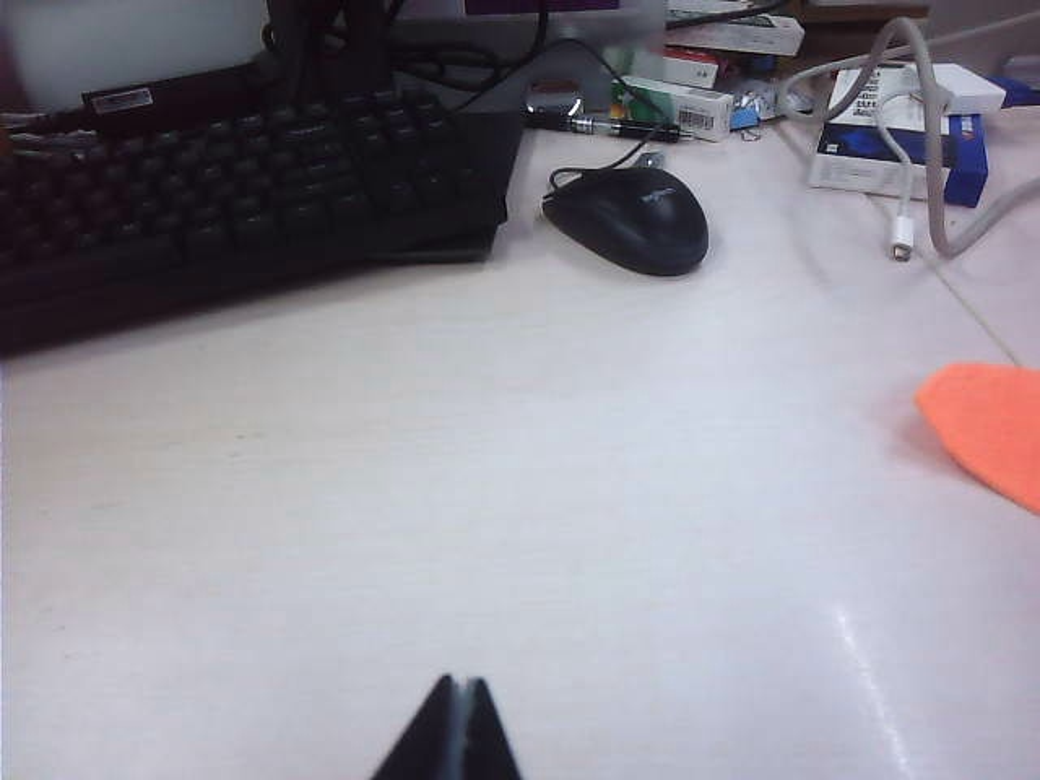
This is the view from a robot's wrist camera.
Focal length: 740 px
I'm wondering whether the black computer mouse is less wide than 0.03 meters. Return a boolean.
False
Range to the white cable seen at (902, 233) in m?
Approx. 0.395 meters.
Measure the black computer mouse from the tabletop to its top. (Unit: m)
Approx. 0.036 meters.
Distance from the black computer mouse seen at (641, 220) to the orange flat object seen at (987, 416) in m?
Approx. 0.182 meters.
